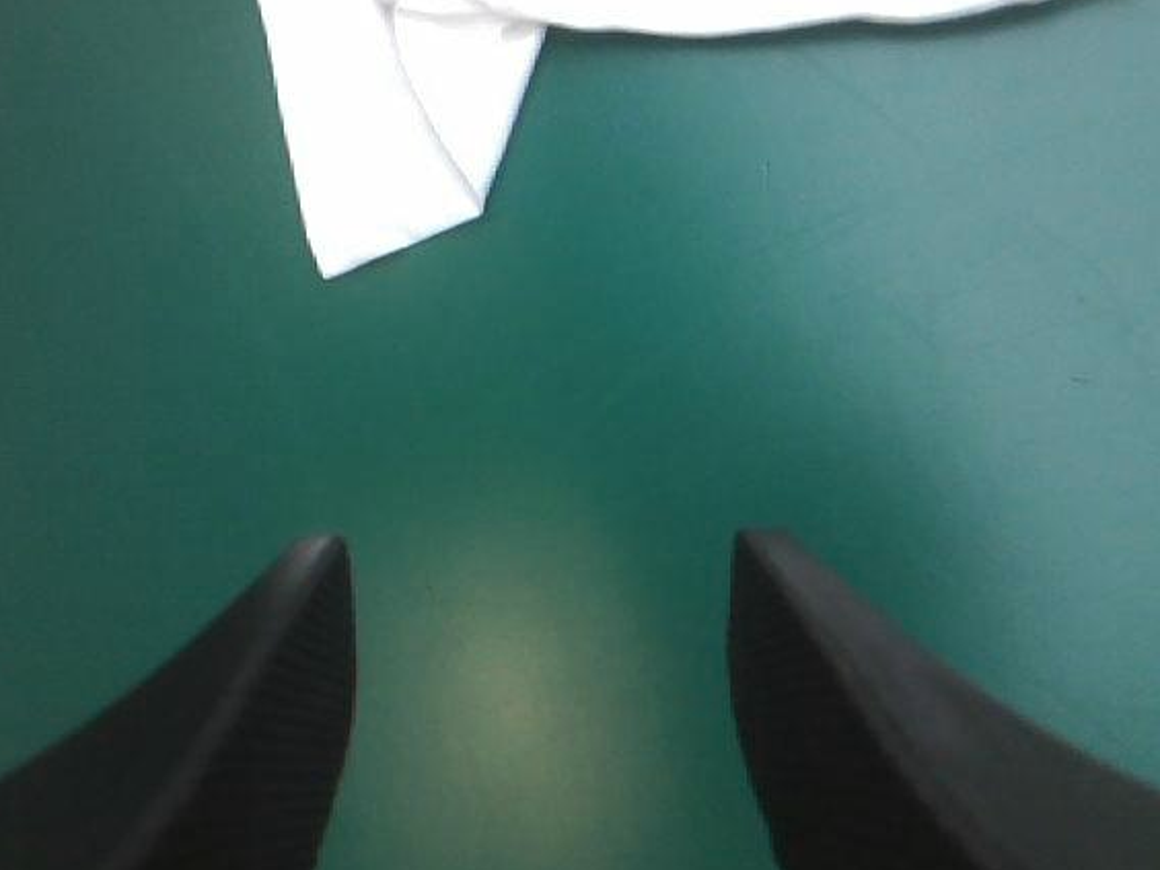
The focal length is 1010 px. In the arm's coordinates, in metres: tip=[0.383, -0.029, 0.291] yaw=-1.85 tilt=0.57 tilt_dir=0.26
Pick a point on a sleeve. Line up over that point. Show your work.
Sleeve: at (400, 122)
Going straight down, the gripper lands at: (749, 506)
Error right in the image ≈ -0.117 m
Error up in the image ≈ 0.141 m
Image right, in the arm's axes = (cos(yaw), sin(yaw)) = (cos(-1.85), sin(-1.85)) = (-0.276, -0.961)
Image up, in the arm's axes = (-sin(yaw), cos(yaw)) = (0.961, -0.276)
Move = error right * image right + error up * image up = -0.117 * (-0.276, -0.961) + 0.141 * (0.961, -0.276) = (0.168, 0.074) m
Goal = tip + move = (0.383, -0.029) + (0.168, 0.074) = (0.551, 0.045) m
Length of the move = sqrt(0.168^2 + 0.074^2) = 0.184 m
Already lined up (within 0.02 m)? 0.184 >= 0.02, so no
